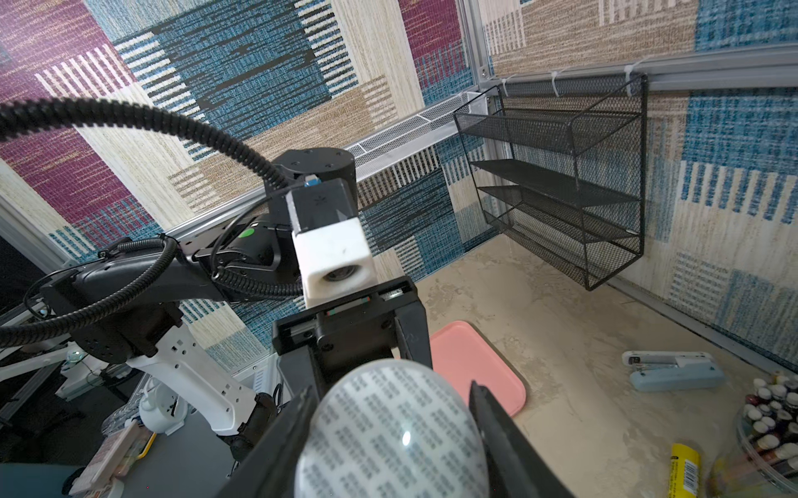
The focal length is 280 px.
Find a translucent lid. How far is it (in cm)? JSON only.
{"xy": [393, 452], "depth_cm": 7.1}
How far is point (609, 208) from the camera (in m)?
0.541
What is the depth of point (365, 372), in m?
0.084
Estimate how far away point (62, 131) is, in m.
0.523
